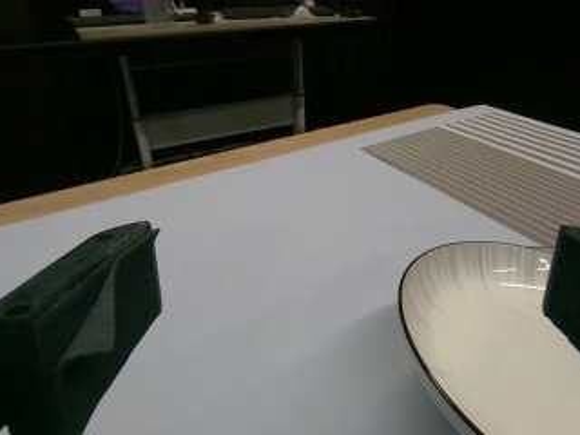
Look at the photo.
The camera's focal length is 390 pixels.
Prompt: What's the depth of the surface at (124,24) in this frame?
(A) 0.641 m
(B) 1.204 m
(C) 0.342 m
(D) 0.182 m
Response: (B) 1.204 m

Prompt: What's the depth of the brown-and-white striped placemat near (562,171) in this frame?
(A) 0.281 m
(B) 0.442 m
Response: (B) 0.442 m

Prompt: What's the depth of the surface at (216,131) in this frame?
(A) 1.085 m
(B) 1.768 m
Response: (B) 1.768 m

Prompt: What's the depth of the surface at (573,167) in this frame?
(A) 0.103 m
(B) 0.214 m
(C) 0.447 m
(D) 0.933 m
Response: (C) 0.447 m

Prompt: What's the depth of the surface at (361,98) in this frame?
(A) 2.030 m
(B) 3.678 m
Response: (A) 2.030 m

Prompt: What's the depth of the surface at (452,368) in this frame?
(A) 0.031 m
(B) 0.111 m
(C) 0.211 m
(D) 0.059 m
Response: (C) 0.211 m

